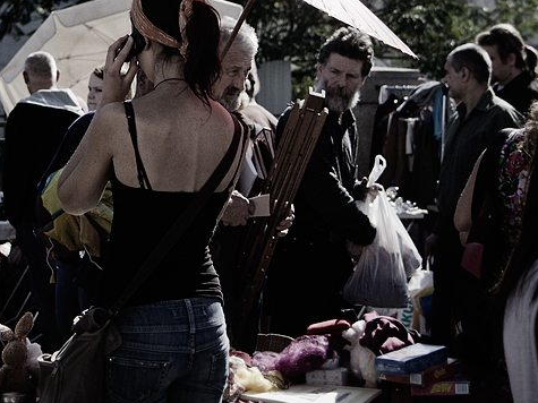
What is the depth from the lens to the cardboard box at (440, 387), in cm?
369.7
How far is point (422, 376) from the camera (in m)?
3.707
